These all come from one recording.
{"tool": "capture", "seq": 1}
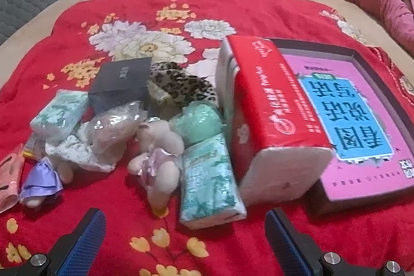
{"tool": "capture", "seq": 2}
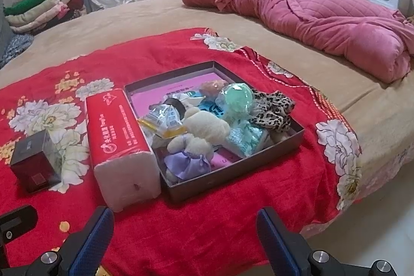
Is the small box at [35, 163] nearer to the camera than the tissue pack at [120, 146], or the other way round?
the tissue pack
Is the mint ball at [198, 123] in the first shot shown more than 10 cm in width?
no
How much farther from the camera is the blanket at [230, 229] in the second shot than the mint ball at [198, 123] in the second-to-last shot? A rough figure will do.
6 cm
